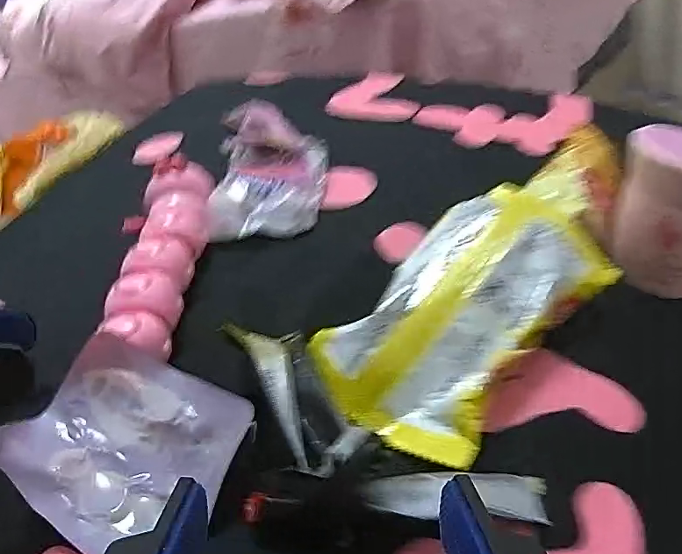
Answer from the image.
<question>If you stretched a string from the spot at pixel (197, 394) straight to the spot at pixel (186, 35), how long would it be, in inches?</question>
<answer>That's roughly 25.5 in.</answer>
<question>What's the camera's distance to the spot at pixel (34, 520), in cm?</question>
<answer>Approximately 15.0 cm.</answer>
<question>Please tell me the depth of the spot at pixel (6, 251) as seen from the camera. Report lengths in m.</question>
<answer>The spot at pixel (6, 251) sits about 0.302 m away.</answer>
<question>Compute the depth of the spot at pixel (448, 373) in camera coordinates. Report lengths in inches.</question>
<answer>It's 6.9 in away.</answer>
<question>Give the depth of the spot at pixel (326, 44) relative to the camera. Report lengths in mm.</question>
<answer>568 mm from the camera.</answer>
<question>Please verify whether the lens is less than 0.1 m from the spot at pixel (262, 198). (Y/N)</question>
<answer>N</answer>
